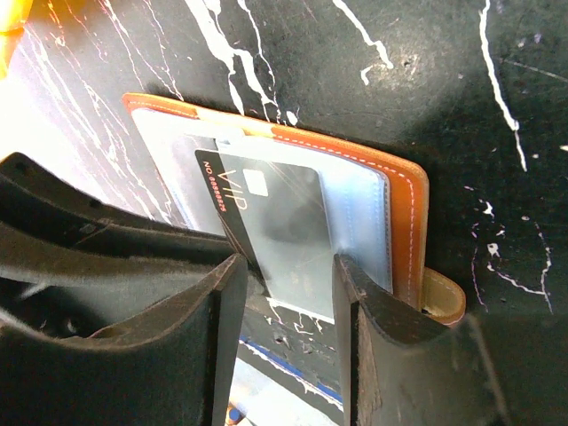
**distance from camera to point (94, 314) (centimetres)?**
Its depth is about 17.0 centimetres.

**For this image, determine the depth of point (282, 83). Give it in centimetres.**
Point (282, 83) sits about 12.1 centimetres away.

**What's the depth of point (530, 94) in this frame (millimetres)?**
73 millimetres, roughly.

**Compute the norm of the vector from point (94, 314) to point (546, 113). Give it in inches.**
7.0 inches or so.

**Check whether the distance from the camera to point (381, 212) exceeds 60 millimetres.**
yes

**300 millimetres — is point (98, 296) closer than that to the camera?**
yes

